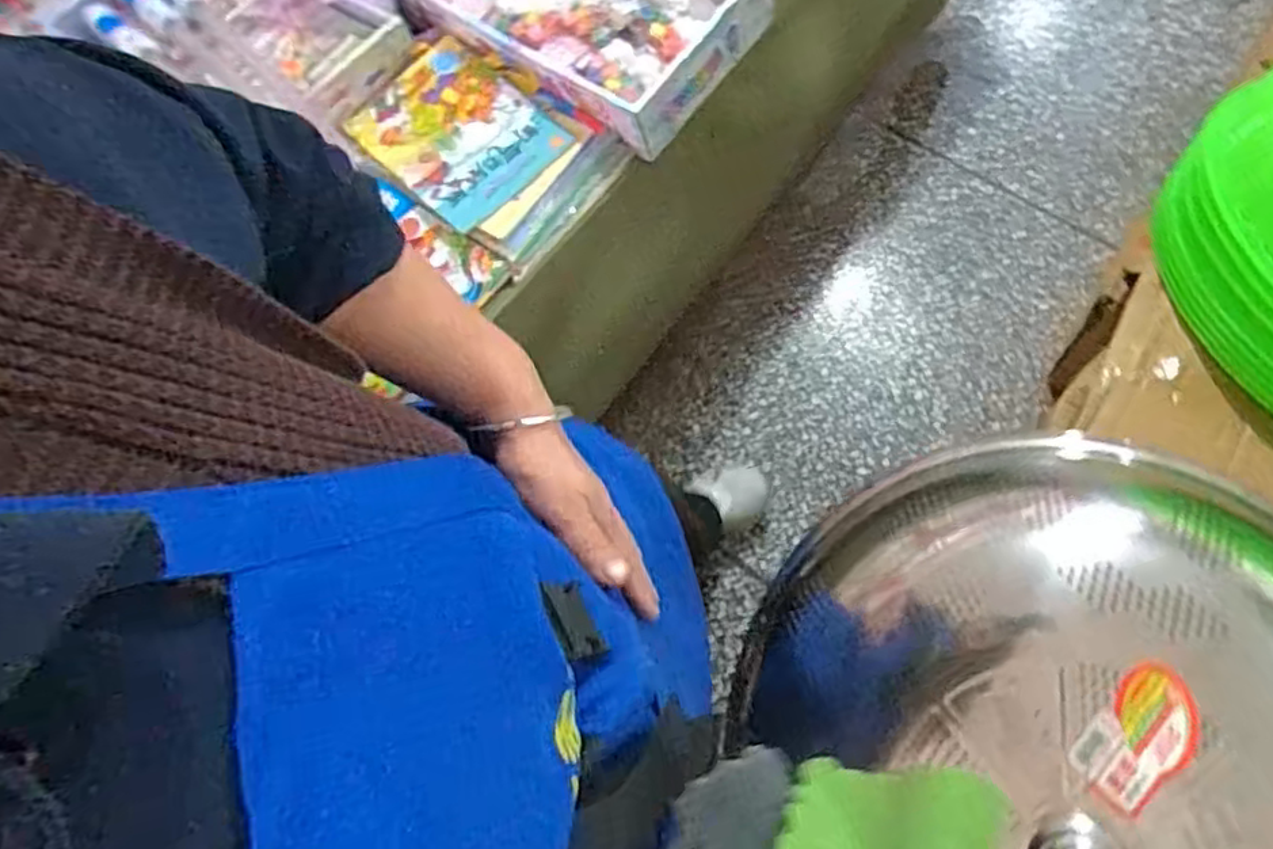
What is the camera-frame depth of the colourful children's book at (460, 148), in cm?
94.9
